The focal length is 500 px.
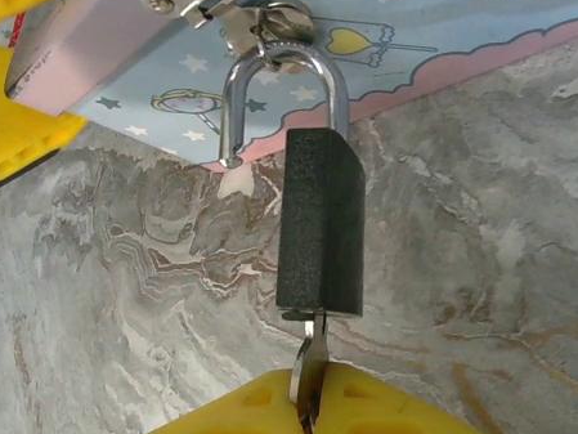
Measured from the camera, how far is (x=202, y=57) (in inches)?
4.70

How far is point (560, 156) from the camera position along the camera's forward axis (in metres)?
0.098

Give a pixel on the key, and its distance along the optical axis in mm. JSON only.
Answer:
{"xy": [309, 365], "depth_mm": 83}

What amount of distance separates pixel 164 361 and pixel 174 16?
12.5cm

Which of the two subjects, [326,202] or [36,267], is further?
[36,267]

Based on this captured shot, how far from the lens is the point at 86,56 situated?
0.392 feet

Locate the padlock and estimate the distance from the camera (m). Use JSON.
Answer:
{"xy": [321, 220], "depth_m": 0.080}

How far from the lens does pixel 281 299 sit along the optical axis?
0.265 feet

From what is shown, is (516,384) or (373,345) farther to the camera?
(373,345)

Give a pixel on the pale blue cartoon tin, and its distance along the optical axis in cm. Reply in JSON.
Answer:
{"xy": [431, 1], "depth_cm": 9.9}

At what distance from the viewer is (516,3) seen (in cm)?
9.7

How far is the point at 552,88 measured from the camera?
10.3cm

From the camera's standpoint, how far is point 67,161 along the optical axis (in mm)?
338

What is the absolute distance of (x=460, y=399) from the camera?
0.327ft

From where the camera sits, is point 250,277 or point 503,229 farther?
point 250,277

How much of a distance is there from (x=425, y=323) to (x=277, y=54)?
6.7 centimetres

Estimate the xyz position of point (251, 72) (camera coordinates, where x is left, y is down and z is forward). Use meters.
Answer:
(0.008, -0.031, 0.107)

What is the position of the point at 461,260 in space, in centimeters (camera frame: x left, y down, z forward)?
(-3.7, 0.9, 10.8)

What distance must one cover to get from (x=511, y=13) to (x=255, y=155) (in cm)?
9.4

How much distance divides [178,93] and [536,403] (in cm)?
11.1
